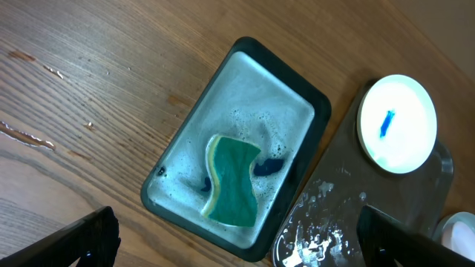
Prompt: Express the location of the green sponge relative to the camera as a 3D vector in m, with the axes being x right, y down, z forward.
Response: (-0.010, 0.102, 0.329)

